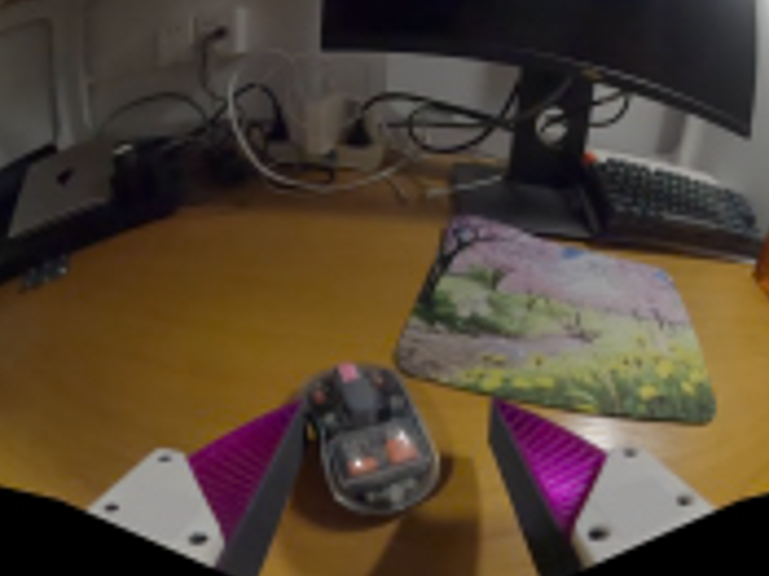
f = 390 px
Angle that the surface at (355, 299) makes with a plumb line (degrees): 90
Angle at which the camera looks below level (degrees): 39
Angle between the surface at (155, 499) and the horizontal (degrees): 32
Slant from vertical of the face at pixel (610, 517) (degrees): 56
